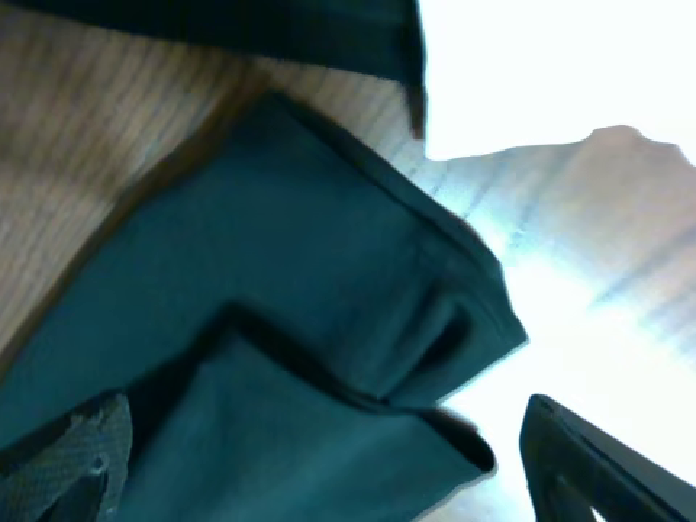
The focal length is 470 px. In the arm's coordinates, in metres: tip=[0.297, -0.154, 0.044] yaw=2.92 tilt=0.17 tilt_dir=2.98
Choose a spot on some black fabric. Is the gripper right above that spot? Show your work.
Black fabric: pixel (290, 432)
Going straight down, the gripper lands at: (295, 297)
Gap right in the picture ~ -0.003 m
Gap up in the picture ~ -0.055 m
Picture right, in the arm's axes = (cos(yaw), sin(yaw)) = (cos(2.92), sin(2.92)) = (-0.976, 0.220)
Picture up, in the arm's axes = (-sin(yaw), cos(yaw)) = (-0.220, -0.976)
Move = gap right * picture right + gap up * picture up = -0.003 * (-0.976, 0.220) + (-0.055) * (-0.220, -0.976) = (0.015, 0.053) m
Goal = tip + move = (0.297, -0.154) + (0.015, 0.053) = (0.312, -0.101) m
Distance to move = sqrt(0.015**2 + 0.053**2) = 0.055 m
Lined up (within 0.02 m)? 0.055 >= 0.02, so no
